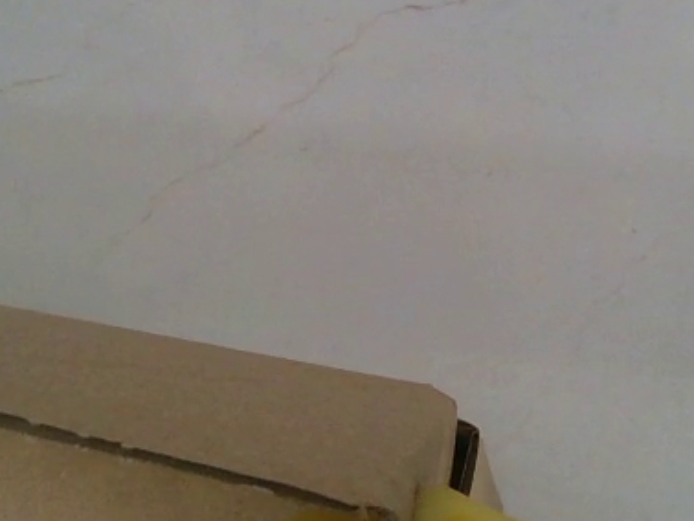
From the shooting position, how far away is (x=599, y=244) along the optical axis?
28.0cm

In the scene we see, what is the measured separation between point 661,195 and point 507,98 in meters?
0.079

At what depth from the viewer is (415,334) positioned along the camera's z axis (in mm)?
284

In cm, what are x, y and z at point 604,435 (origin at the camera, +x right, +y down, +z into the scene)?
(9.3, 6.3, 25.2)

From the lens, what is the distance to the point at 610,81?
0.307m

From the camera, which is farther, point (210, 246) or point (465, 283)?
point (210, 246)

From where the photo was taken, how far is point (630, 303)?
0.268 meters

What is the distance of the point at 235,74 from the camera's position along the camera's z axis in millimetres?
358

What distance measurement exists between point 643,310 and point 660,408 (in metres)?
0.037

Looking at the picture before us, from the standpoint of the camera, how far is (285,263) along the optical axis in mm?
311

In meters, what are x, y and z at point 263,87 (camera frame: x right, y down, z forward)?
(-0.039, -0.083, 0.350)

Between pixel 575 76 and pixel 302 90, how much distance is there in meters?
0.126

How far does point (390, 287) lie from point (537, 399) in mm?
74

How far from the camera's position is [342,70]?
34.3 cm

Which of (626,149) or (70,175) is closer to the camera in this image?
(626,149)

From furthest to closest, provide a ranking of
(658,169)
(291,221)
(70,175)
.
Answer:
(70,175) > (291,221) > (658,169)

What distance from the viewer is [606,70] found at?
0.309m

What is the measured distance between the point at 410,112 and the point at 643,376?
15.2 cm

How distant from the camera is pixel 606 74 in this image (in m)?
0.309

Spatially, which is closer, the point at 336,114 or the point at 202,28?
the point at 336,114

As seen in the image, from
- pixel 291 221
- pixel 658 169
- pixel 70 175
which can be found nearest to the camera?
pixel 658 169

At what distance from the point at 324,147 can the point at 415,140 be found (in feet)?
0.138

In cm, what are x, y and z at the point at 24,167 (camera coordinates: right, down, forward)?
(-15.8, -4.6, 36.6)
